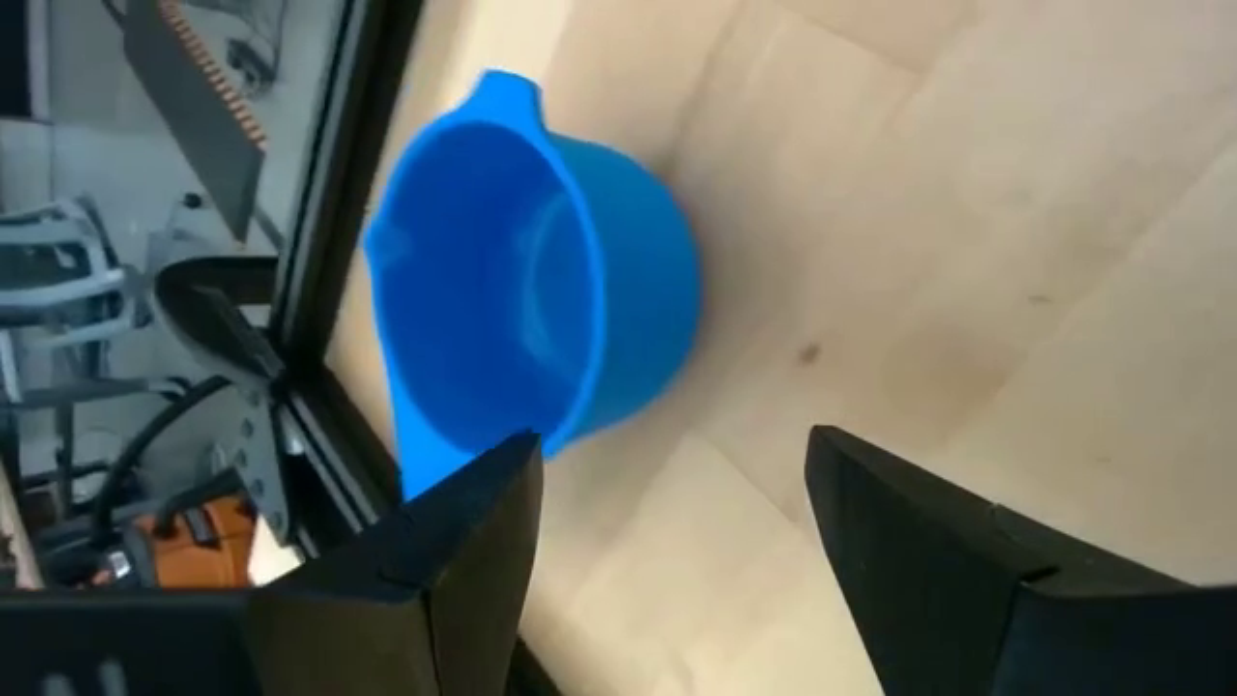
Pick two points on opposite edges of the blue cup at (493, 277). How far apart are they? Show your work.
Actual span ≈ 8.4 cm
Endpoints: (373, 297), (697, 245)
Span in the image = √((697 − 373)² + (297 − 245)²) = 328 px
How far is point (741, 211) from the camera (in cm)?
14.8
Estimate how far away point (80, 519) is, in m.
2.475
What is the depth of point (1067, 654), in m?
0.053
